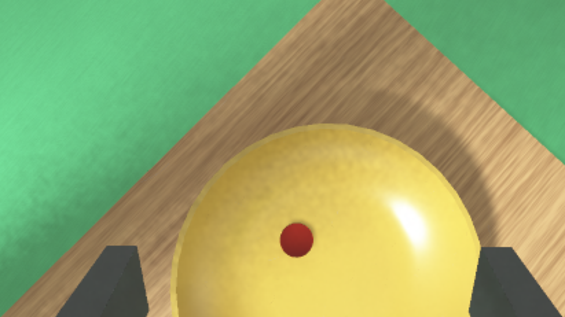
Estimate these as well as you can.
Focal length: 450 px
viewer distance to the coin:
25.5cm
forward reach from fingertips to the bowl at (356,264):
11.8cm
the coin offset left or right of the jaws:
left 0.6cm
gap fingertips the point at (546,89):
24.1cm
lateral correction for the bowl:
right
